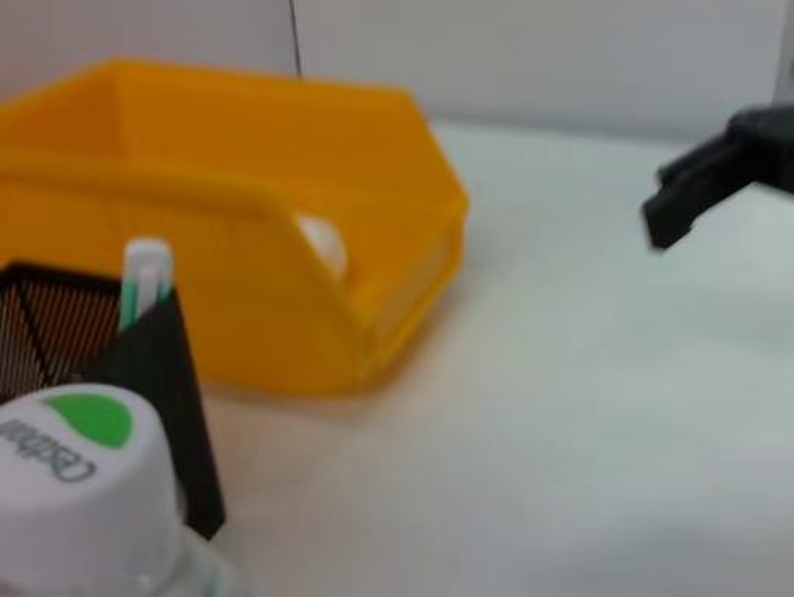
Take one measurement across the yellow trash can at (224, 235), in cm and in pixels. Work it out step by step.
True size ≈ 16.4 cm
Opposite edges: (209, 376), (242, 75)
Apparent size = √((242 − 209)² + (376 − 75)²) = 303 px
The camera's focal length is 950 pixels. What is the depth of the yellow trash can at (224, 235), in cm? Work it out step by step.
Depth = focal length × true size ÷ apparent size = 950 × 16.4 ÷ 303 = 51.4 cm
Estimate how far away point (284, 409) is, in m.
0.451
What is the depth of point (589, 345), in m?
0.499
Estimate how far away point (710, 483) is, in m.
0.402
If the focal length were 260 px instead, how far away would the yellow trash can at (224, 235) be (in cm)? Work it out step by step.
Depth = focal length × true size ÷ apparent size = 260 × 16.4 ÷ 303 = 14.1 cm
